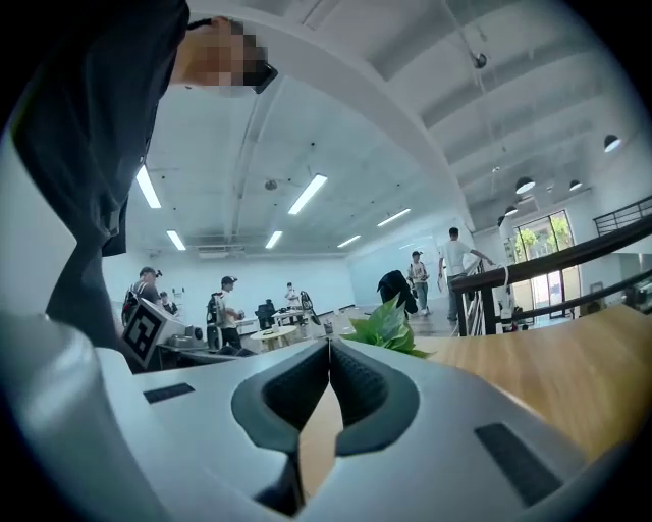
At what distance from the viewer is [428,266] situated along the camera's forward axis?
14.708 ft

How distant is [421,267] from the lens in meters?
3.40

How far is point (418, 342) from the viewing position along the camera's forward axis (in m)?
0.67
